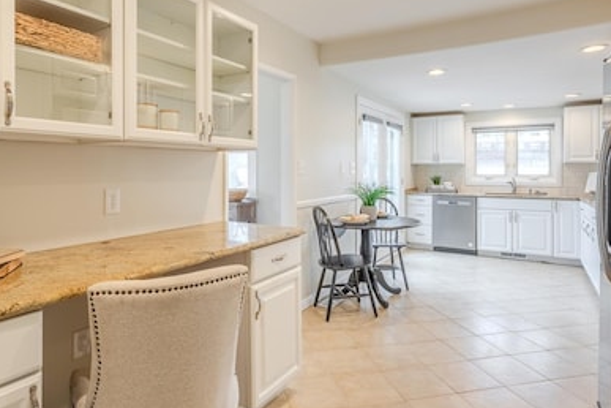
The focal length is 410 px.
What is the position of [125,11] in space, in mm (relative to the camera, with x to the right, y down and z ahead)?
(-761, -811, 1619)

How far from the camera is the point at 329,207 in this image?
414 cm

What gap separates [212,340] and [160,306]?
0.23 metres

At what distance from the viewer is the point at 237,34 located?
2.32m

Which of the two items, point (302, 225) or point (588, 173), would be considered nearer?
point (302, 225)

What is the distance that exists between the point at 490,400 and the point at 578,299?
2.52 m

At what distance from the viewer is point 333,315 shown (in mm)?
3635

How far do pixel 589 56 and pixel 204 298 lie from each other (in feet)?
12.9

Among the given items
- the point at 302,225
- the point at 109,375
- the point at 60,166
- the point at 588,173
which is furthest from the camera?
the point at 588,173

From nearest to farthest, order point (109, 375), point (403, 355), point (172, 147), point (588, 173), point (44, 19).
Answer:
point (109, 375) → point (44, 19) → point (172, 147) → point (403, 355) → point (588, 173)

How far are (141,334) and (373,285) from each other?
9.28ft

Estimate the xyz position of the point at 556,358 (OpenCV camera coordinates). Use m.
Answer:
(1.66, 1.01, 2.92)

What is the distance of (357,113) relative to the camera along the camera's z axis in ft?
15.5

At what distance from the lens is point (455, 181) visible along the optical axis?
708cm

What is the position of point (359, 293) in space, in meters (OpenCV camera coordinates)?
(0.48, 0.81, 3.92)

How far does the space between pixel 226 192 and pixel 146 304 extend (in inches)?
66.8

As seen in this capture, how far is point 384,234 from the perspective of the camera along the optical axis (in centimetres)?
552

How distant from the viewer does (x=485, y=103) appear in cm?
607

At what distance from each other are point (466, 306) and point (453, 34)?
7.92 ft

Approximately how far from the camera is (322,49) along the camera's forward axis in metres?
3.77

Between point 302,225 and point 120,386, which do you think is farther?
point 302,225

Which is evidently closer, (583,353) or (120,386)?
(120,386)

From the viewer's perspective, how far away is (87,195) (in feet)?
6.10
